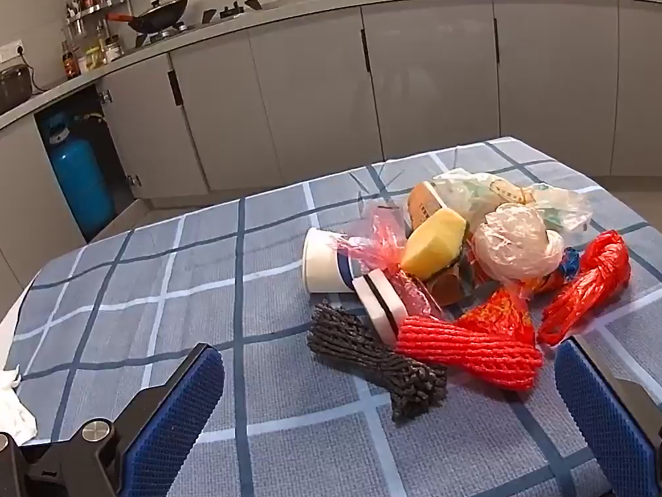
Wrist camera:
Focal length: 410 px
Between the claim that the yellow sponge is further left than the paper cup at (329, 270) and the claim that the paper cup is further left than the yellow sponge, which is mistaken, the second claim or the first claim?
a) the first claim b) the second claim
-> a
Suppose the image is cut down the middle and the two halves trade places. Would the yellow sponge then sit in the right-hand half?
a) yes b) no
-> b
